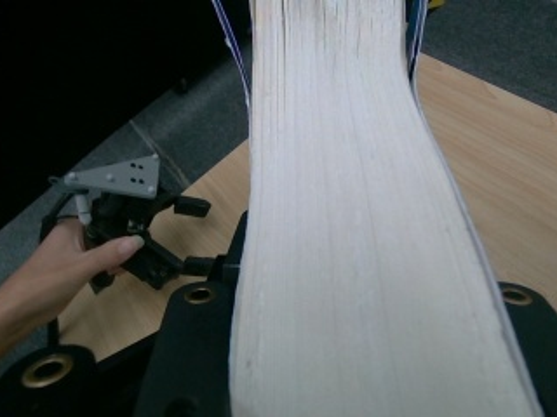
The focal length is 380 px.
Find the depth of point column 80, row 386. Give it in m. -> about 0.059 m
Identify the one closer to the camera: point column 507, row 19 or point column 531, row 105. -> point column 531, row 105
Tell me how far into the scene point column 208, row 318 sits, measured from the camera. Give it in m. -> about 0.069 m
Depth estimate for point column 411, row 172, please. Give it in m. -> about 0.084 m
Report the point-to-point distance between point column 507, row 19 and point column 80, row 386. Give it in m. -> about 1.597 m
